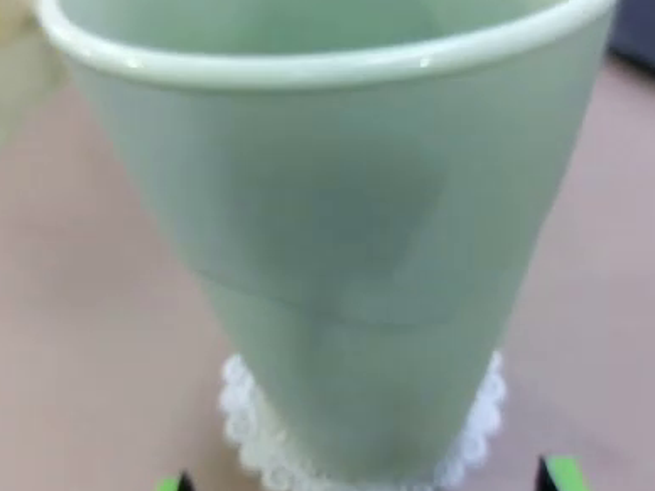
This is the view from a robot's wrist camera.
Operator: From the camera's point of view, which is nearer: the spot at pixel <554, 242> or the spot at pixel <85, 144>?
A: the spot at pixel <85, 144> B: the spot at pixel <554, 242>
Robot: B
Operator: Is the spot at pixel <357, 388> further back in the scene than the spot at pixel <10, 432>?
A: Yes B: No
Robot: B
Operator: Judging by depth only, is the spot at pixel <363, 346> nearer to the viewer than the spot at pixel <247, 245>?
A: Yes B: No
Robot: B
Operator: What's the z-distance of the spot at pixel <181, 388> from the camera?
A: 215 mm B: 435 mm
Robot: A
